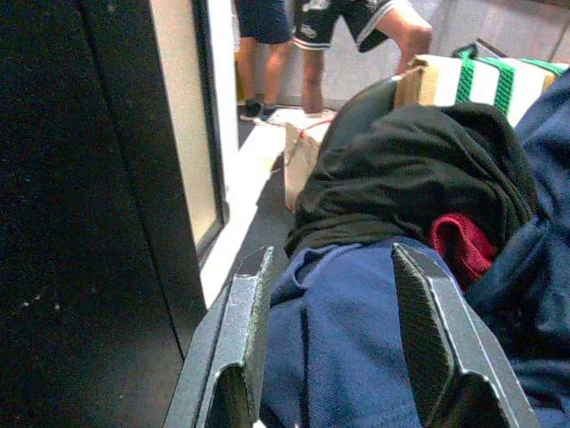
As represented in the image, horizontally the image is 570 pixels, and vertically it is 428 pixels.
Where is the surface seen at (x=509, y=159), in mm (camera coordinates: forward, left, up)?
(252, -154, 37)

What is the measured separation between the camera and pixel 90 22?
252 mm

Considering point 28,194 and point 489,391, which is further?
point 28,194

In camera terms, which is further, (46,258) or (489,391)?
(46,258)

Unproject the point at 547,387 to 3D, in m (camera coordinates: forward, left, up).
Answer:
(0.191, -0.137, -0.092)

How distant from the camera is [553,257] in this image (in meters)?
0.222

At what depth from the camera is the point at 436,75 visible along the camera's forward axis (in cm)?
36.4

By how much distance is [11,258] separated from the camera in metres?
0.206

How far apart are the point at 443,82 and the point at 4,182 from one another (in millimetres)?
372

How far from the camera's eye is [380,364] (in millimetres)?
177

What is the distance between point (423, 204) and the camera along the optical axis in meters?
0.254

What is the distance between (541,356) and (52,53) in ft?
1.127

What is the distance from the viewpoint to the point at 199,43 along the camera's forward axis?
37.52 inches

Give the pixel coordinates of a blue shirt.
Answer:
[356, 339]

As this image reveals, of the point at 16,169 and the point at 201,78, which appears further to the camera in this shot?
the point at 201,78

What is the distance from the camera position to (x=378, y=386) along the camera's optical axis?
170 millimetres

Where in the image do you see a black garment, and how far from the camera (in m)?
(401, 170), 0.259 m

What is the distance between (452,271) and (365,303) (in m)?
0.096

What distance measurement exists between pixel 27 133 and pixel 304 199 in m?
0.192
